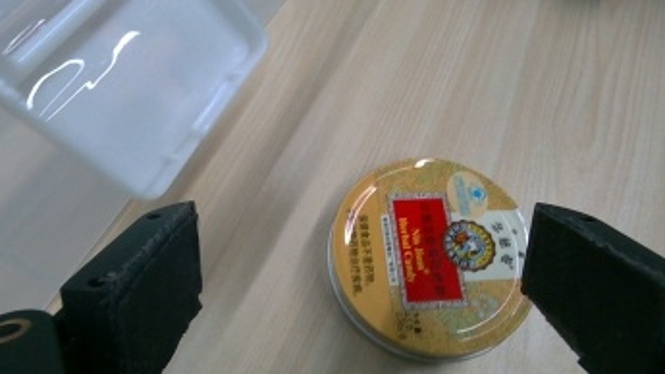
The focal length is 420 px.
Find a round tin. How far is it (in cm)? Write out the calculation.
Pixel: (428, 240)
Opposite edges: (422, 158), (432, 359)
Apparent span = √((432 - 422)² + (359 - 158)²) = 201 px
True span ≈ 7.0 cm
Depth = focal length · true span / apparent span = 420 · 7.0 / 201 = 14.6 cm
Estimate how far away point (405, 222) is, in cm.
14.4
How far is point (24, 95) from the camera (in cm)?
9.1
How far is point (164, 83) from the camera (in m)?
0.121
